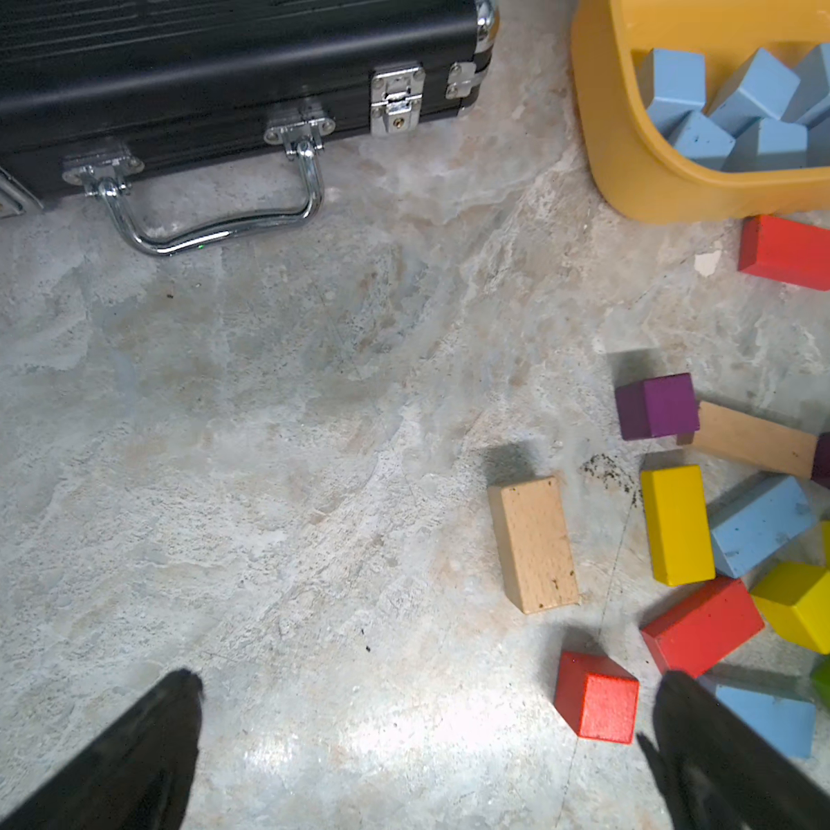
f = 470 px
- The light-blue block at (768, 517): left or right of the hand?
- Right.
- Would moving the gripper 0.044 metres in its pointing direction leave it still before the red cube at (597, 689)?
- Yes.
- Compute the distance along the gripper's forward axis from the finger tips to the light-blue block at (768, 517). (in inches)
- 5.9 inches.
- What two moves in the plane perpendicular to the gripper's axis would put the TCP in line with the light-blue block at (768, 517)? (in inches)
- Right: 7.7 inches, down: 3.0 inches.
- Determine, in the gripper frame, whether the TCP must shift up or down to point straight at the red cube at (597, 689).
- Down.
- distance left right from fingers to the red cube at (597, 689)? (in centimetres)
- Right: 8.5 centimetres.
